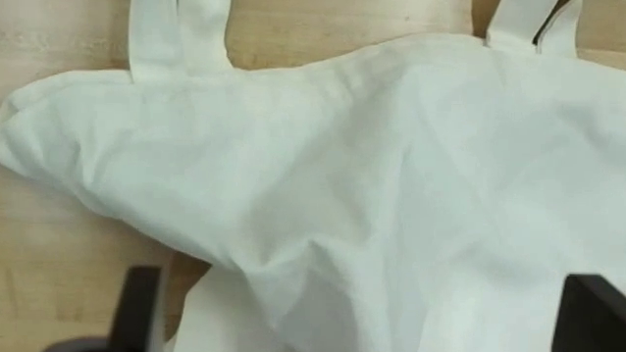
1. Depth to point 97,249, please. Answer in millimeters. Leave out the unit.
346
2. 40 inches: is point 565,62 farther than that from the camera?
nope
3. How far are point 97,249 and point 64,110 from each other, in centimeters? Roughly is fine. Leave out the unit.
8
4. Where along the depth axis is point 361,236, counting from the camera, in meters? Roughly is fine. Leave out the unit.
0.27
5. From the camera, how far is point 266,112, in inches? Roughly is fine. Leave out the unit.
13
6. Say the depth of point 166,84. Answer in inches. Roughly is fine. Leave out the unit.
13
